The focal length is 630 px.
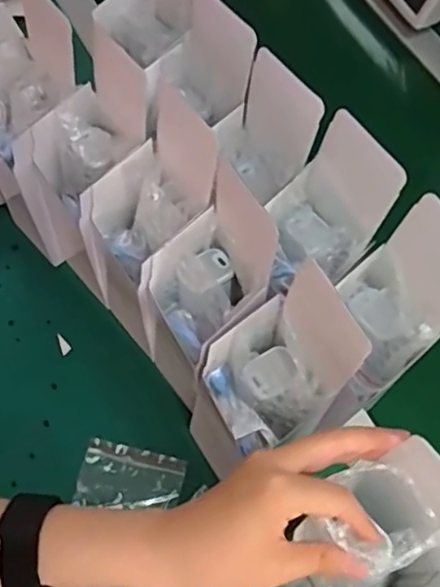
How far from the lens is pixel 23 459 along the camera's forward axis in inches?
21.61

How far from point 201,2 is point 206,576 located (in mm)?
390

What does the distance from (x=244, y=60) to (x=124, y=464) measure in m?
0.342

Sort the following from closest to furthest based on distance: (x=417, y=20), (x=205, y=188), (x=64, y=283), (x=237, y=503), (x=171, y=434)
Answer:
(x=237, y=503) < (x=205, y=188) < (x=171, y=434) < (x=64, y=283) < (x=417, y=20)

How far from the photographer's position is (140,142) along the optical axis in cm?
46.2

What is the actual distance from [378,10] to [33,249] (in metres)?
0.525

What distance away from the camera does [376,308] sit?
1.445ft

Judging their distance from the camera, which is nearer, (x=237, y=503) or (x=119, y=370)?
(x=237, y=503)

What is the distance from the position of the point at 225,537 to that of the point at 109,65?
342 mm

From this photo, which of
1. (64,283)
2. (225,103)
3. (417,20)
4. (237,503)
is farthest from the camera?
(417,20)

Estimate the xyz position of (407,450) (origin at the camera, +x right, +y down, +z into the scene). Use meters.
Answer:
(0.099, 0.084, 0.336)

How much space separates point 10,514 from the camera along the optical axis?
1.137ft

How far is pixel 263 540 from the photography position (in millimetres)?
314

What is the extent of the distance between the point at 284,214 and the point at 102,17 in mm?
220

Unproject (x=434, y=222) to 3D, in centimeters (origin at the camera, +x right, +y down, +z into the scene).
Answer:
(13.3, -4.3, 40.1)

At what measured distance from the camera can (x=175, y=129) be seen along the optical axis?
0.465 metres

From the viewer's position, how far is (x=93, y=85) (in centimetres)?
48.0

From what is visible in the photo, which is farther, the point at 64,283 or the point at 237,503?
the point at 64,283

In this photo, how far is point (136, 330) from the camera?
1.900ft

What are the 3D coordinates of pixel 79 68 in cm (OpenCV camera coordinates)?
(-10.3, -16.2, 46.4)

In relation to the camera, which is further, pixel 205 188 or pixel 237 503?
pixel 205 188

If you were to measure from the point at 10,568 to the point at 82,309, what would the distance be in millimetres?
307

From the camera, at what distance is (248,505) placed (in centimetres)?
31.6
